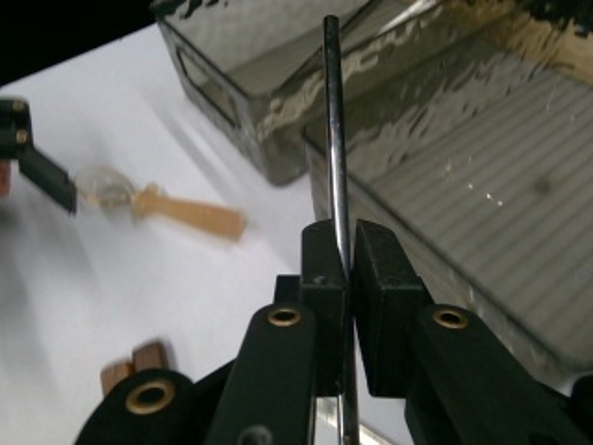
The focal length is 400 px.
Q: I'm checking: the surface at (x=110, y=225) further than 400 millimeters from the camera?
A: no
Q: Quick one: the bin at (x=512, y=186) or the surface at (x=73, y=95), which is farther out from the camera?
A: the surface at (x=73, y=95)
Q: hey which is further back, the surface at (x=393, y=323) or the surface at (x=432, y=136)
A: the surface at (x=432, y=136)
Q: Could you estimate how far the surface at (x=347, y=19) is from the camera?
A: approximately 395 millimeters
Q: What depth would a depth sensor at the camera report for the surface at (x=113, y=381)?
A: approximately 200 millimeters
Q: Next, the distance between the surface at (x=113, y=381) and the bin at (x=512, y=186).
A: approximately 257 millimeters
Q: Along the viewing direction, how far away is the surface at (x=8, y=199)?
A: approximately 305 millimeters
